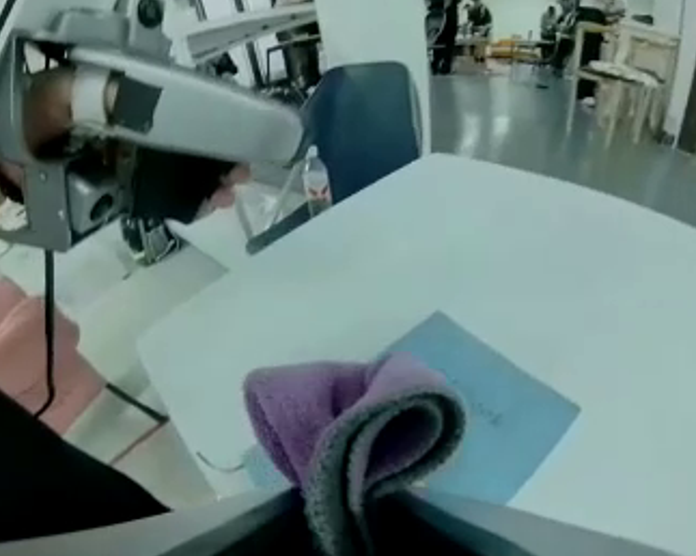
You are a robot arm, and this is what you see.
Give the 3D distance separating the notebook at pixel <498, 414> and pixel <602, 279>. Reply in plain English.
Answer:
In the real scene, the notebook at pixel <498, 414> and pixel <602, 279> are separated by 22.3 cm, point to point.
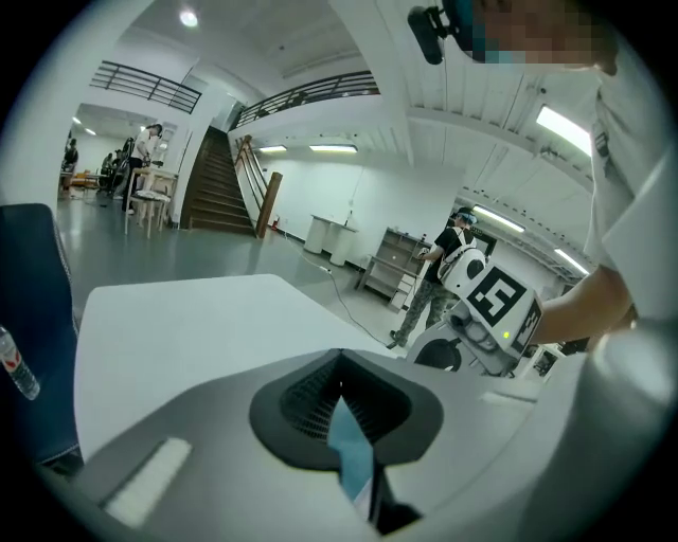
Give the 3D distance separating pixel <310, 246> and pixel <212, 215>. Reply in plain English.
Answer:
In the real scene, pixel <310, 246> and pixel <212, 215> are separated by 194.4 cm, point to point.
